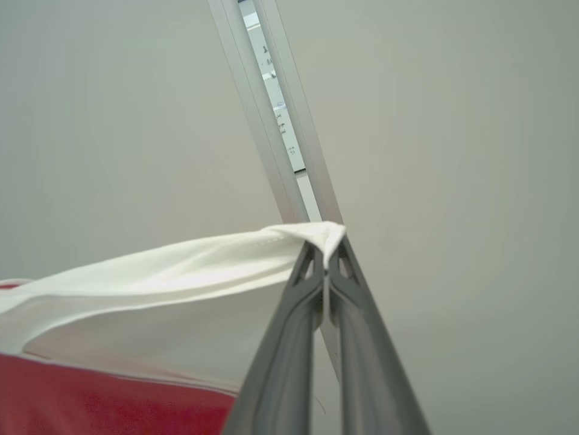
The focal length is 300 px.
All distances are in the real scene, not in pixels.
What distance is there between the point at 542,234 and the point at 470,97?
218mm

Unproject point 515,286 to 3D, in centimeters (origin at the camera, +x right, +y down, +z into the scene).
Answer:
(32.7, 9.9, 39.7)

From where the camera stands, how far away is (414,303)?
430mm

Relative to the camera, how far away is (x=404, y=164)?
0.413 metres

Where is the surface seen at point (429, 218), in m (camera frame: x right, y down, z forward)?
(0.203, 0.001, 0.413)

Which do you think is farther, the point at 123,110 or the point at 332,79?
the point at 123,110

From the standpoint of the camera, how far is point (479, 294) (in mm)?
409

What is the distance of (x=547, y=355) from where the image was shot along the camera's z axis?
399 mm

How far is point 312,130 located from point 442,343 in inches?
14.79

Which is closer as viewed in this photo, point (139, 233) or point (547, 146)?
point (547, 146)

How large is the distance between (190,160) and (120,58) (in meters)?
0.188

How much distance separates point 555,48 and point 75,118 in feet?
2.355

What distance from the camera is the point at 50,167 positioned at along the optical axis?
0.525 meters

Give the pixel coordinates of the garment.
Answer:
(171, 284)

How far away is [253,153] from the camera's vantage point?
458mm

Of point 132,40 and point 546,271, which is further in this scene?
point 132,40

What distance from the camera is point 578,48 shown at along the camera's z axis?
34.6cm

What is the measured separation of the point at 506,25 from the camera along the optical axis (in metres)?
0.362
